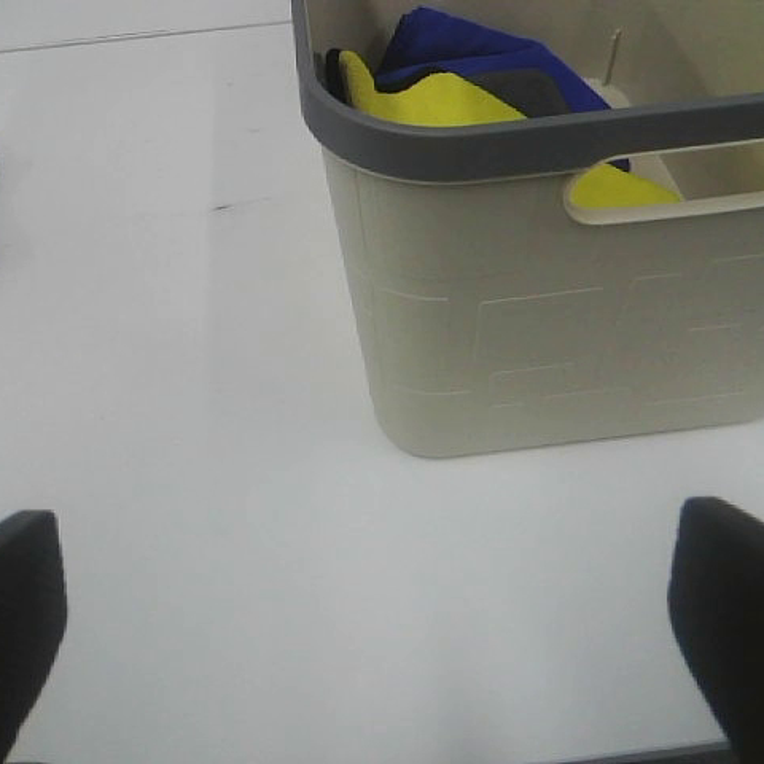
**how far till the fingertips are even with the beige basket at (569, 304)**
About 19.6 centimetres.

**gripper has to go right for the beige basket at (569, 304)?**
yes

